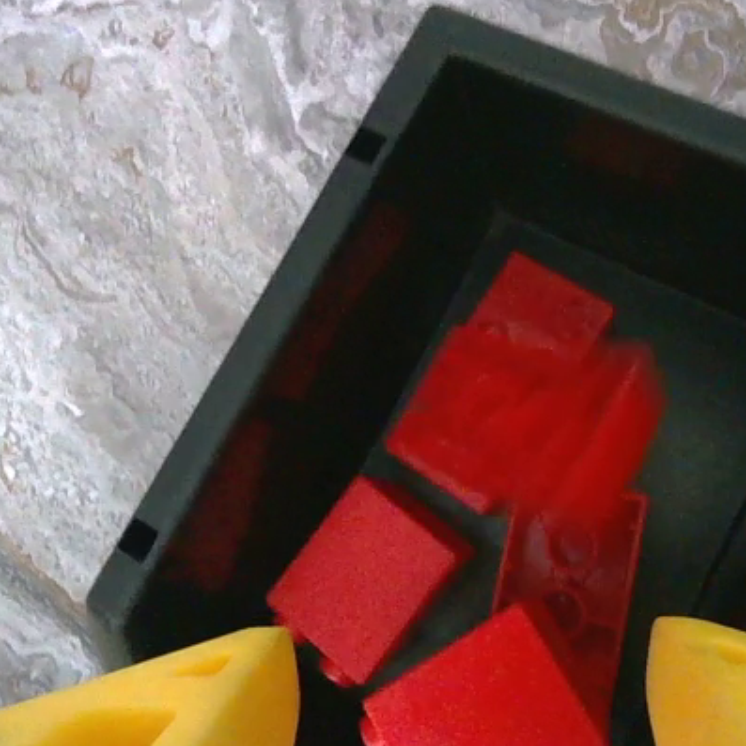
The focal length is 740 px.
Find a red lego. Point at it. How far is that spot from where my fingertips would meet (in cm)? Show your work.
Where the fingertips would meet: pixel (473, 658), depth ≈ 9.3 cm
Red lego: pixel (380, 557), depth ≈ 17.5 cm
Forward = object depth - fingertip depth = 17.5 - 9.3 = 8.2 cm
Right of the fingertips ≈ -2.1 cm
Down from the fingertips ≈ 0.7 cm
Straight-line distance = √(forward² + right² + down²) = √(8.2² + (-2.1)² + 0.7²) = 8.5 cm
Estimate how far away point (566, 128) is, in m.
0.156
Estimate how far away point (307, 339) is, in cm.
15.1
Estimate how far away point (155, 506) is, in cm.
14.1
